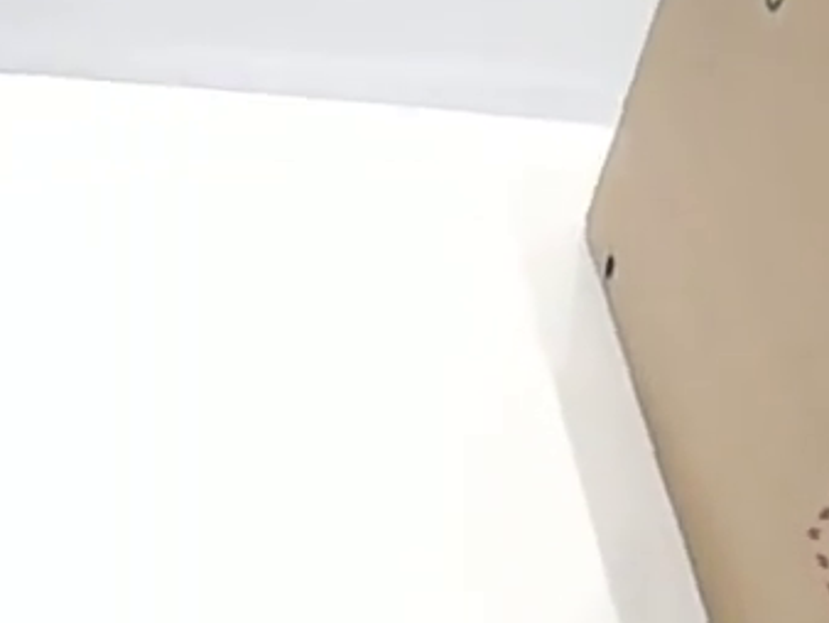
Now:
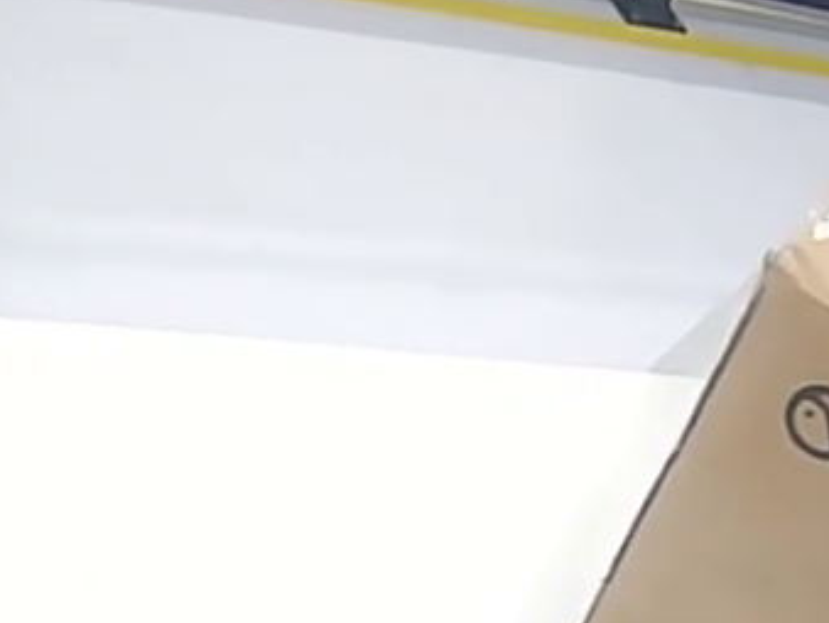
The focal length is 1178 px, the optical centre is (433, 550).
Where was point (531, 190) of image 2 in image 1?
[625, 7]
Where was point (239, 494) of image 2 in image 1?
[283, 241]
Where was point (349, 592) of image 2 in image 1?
[386, 330]
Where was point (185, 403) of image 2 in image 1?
[233, 158]
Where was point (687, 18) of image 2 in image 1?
out of view
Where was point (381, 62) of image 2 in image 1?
out of view
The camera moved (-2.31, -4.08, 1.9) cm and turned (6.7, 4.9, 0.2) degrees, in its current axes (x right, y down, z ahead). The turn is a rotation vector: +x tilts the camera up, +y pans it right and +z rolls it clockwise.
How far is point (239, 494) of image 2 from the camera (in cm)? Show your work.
Same point in image 1: (283, 241)
Lens distortion: small
With the camera's turn undone = (283, 241) rotated by (-6.7, -4.9, -0.2) degrees = (183, 382)
Parallax in y = 382 - 494 = -112 px
Pixels from centre = 382 - 550 = -168 px
Depth = (focal length × move down - pixels from centre × move ahead) / parallax = (1178 × (-4.08) - (-168) × 1.9) / (-112) = (-4806.24 - (-319.2)) / (-112) = -4487.04 / (-112) = 40.1 cm
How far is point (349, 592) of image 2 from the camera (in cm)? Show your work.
Same point in image 1: (386, 330)
Lens distortion: small
With the camera's turn undone = (386, 330) rotated by (-6.7, -4.9, -0.2) degrees = (285, 470)
Parallax in y = 470 - 592 = -122 px
Pixels from centre = 470 - 550 = -80 px
Depth = (focal length × move down - pixels from centre × move ahead) / parallax = (1178 × (-4.08) - (-80) × 1.9) / (-122) = (-4806.24 - (-152)) / (-122) = -4654.24 / (-122) = 38.1 cm
